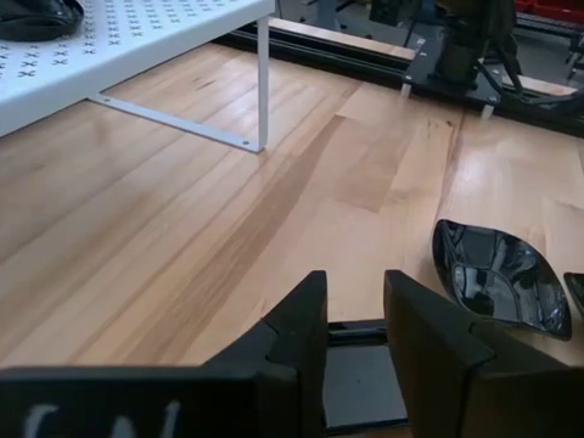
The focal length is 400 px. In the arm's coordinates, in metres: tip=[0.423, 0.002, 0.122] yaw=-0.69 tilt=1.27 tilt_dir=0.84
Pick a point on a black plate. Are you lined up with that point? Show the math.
Black plate: pixel (354, 372)
Spot straight below the gripper: below the picture
Offset right in the picture ~ 0.024 m
Offset up in the picture ~ 0.047 m
Picture right, in the arm's axes = (cos(yaw), sin(yaw)) = (cos(-0.69), sin(-0.69)) = (0.771, -0.637)
Picture up, in the arm's axes = (-sin(yaw), cos(yaw)) = (0.637, 0.771)
Move = offset right * picture right + offset up * picture up = 0.024 * (0.771, -0.637) + 0.047 * (0.637, 0.771) = (0.048, 0.021) m
New position = tip + move = (0.423, 0.002) + (0.048, 0.021) = (0.471, 0.023) m
Distance to move = sqrt(0.048**2 + 0.021**2) = 0.052 m
Lined up (within 0.02 m)? 0.052 >= 0.02, so no
